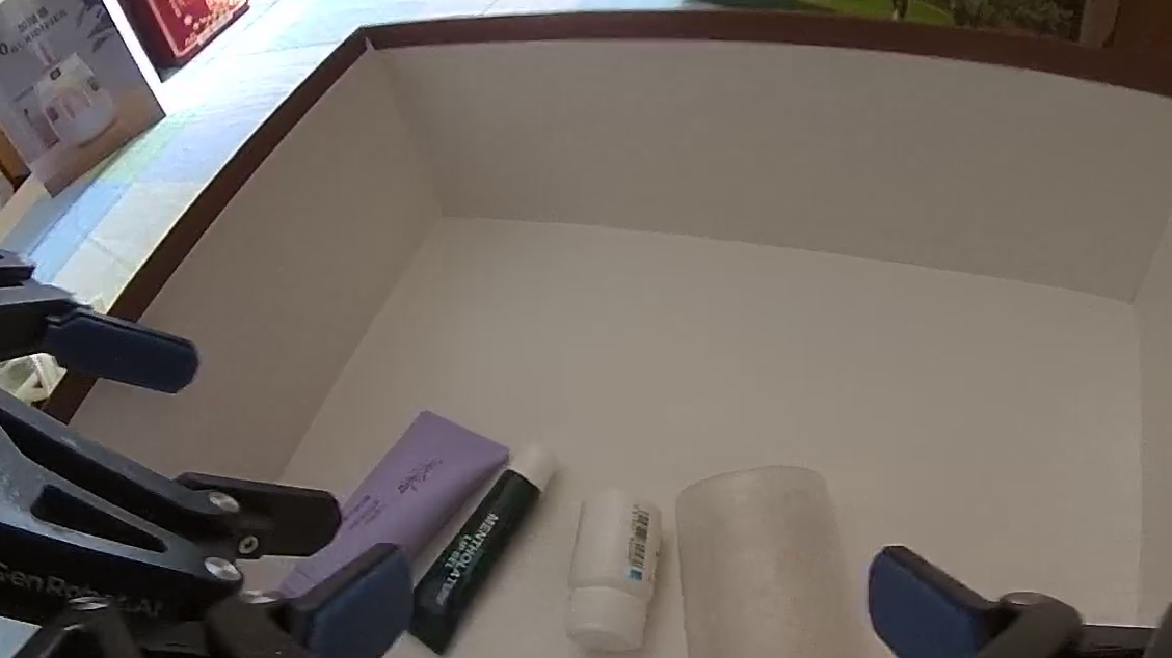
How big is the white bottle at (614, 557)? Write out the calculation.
Actual span ≈ 5.2 cm
Edges: (602, 650), (624, 492)
Span in pixels = √((624 − 602)² + (650 − 492)²) = 160 px
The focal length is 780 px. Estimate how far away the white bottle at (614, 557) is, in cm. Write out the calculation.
Depth = focal length × actual span / span in pixels = 780 × 5.2 / 160 = 25.4 cm
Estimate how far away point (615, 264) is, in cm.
34.9
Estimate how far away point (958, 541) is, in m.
0.24
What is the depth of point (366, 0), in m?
0.62
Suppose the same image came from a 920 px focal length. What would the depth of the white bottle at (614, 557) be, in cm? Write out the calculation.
Depth = focal length × actual span / span in pixels = 920 × 5.2 / 160 = 29.9 cm
